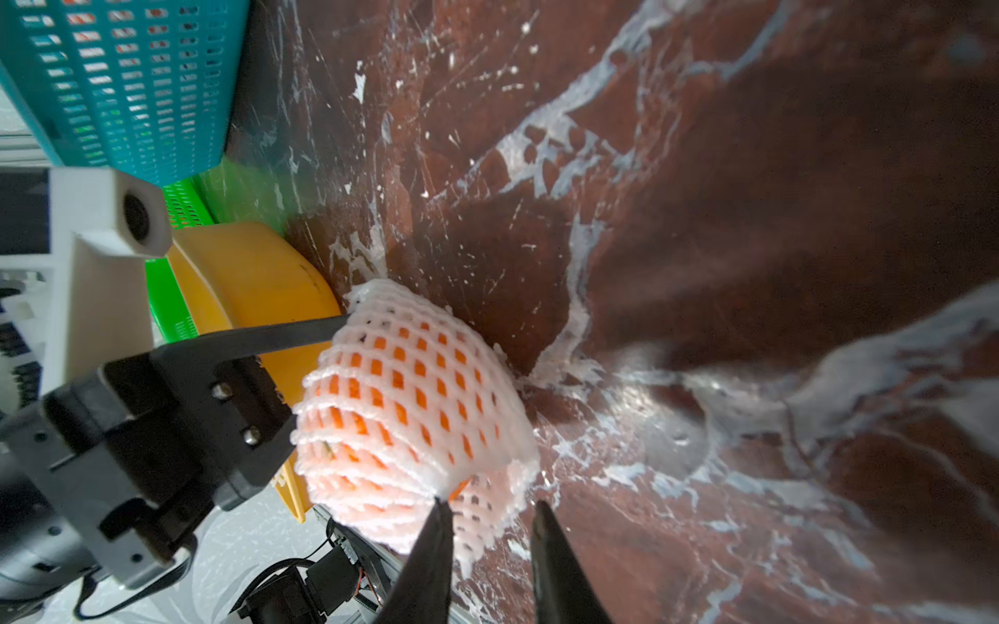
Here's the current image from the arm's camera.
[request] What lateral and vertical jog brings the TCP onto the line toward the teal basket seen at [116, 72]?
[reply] 0.192 m to the left and 0.111 m up
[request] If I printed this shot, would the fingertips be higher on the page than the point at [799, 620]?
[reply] yes
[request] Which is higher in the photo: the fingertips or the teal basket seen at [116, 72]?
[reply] the teal basket seen at [116, 72]
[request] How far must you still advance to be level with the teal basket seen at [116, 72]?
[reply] roughly 0.147 m
